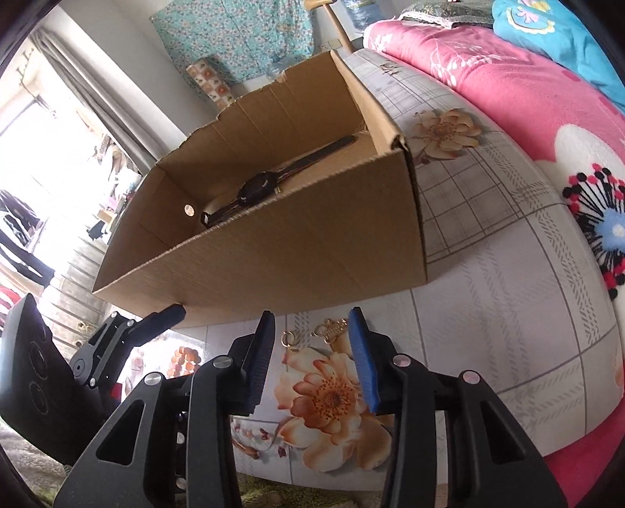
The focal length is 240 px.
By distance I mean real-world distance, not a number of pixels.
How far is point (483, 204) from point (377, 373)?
5.76 inches

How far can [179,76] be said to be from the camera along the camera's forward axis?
1.375 meters

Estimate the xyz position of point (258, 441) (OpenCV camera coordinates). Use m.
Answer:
(-0.040, 0.143, 0.146)

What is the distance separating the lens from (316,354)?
0.539 ft

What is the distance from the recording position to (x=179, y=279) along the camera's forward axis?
131mm

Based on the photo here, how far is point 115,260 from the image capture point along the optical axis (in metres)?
0.215

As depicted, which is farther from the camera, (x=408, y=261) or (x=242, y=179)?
(x=242, y=179)

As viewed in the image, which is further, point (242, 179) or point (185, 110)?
point (185, 110)

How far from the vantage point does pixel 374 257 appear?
0.115 m

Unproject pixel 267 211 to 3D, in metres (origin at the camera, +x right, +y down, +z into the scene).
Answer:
(-0.015, -0.017, 0.083)

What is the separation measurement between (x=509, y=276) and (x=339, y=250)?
0.367 ft

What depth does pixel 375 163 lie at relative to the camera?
67 mm

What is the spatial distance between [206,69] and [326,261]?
2078 millimetres

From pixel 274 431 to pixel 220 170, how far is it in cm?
32.4

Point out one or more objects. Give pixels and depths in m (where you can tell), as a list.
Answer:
- pink flowered blanket (508, 86)
- small ring (290, 338)
- orange bead bracelet (184, 358)
- open cardboard box (313, 250): 0.107 m
- black watch (262, 188): 0.274 m

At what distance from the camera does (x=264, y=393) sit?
16.6 centimetres

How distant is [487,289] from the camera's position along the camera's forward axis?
11.9 cm

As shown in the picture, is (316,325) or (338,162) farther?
(338,162)
